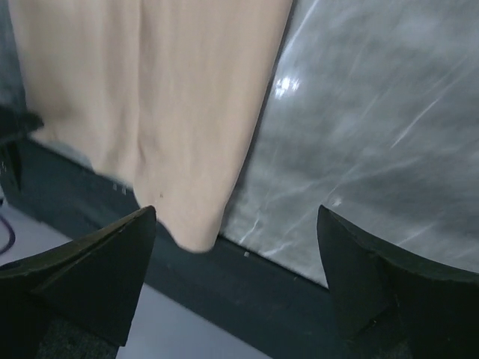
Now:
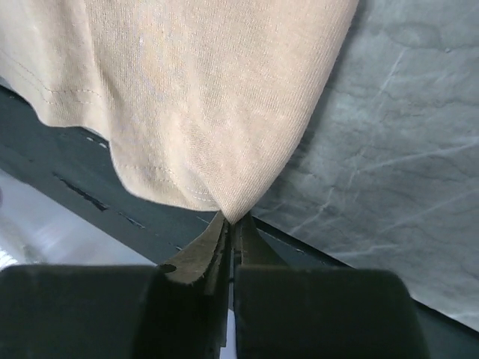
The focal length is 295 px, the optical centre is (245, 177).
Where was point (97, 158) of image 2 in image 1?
[118, 199]
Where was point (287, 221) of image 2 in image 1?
[238, 233]
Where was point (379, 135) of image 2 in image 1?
[275, 182]
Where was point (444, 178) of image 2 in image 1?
[303, 201]
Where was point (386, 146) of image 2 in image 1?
[278, 187]
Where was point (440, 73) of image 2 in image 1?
[291, 157]
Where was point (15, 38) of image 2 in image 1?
[84, 126]
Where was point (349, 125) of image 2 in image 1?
[262, 177]
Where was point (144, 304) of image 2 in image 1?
on the gripper
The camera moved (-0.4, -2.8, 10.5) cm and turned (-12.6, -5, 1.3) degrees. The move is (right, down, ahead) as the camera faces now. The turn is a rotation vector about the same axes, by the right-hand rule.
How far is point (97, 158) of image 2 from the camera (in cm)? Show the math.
Match in image 1: (118, 199)
Lens distortion: small
Corrected for the turn = (118, 199) rotated by (12.6, 5, -1.3) degrees = (147, 137)
Shift in x = 147 - 97 = 50 px
Pixels from centre = 147 - 245 = -98 px
Depth = (focal length * move right - pixels from centre * move ahead) / shift = (295 * (-0.4) - (-98) * 10.5) / 50 = (-118 - (-1029)) / 50 = 911 / 50 = 18.2 cm
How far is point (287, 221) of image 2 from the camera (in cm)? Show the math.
Match in image 1: (238, 233)
Lens distortion: small
Corrected for the turn = (238, 233) rotated by (12.6, 5, -1.3) degrees = (264, 167)
Shift in y = 167 - 221 = -54 px
Pixels from centre = 167 - 177 = -10 px
Depth = (focal length * move down - pixels from centre * move ahead) / shift = (295 * (-2.8) - (-10) * 10.5) / (-54) = (-826 - (-105)) / (-54) = -721 / (-54) = 13.4 cm
